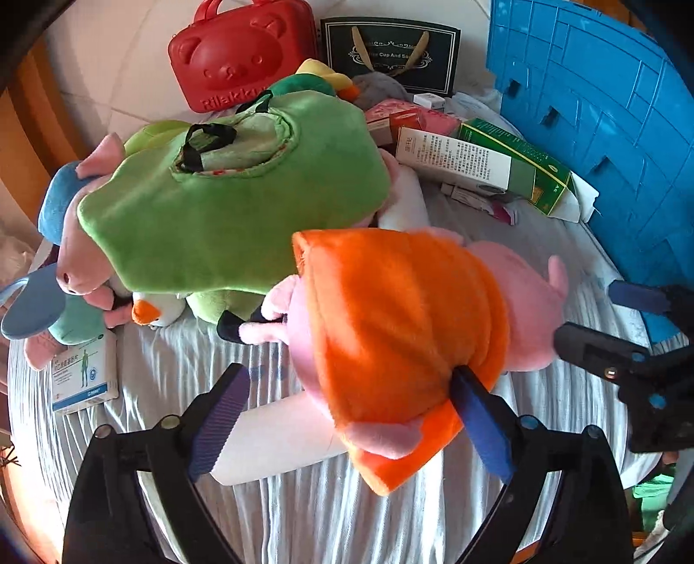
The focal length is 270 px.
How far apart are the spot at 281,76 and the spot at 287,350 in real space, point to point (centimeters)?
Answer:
About 49.8 cm apart.
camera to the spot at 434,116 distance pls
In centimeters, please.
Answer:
About 27.4 cm.
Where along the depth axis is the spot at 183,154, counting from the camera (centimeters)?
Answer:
Roughly 12.6 cm.
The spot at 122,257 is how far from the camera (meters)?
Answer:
Close to 0.100 m.
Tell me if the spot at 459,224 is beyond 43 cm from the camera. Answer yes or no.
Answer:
No
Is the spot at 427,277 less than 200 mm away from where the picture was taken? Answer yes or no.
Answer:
Yes
